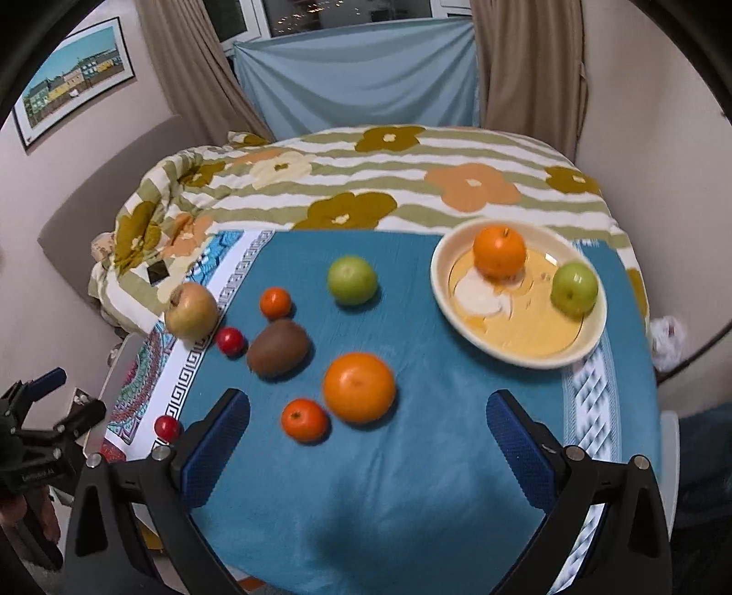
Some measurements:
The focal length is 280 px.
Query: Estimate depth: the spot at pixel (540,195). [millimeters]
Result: 667 millimeters
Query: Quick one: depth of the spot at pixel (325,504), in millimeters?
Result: 189 millimeters
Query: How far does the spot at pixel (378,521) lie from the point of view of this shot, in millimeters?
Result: 176 millimeters
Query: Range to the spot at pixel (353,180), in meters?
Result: 0.825 meters
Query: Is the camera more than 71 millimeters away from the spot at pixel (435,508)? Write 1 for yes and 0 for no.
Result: 1
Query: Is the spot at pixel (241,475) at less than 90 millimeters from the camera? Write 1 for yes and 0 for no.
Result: 0
